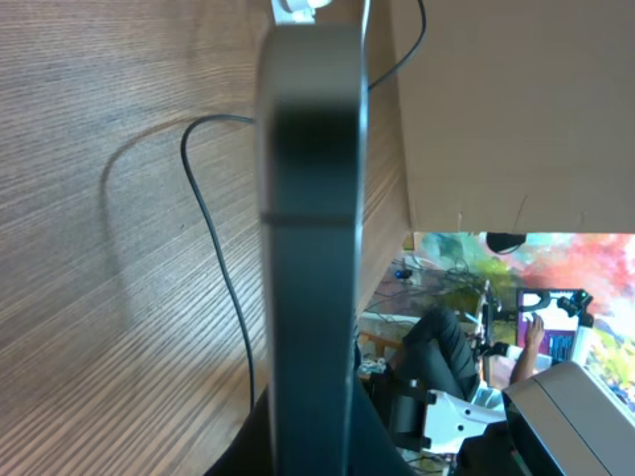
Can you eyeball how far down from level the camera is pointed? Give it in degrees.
28°
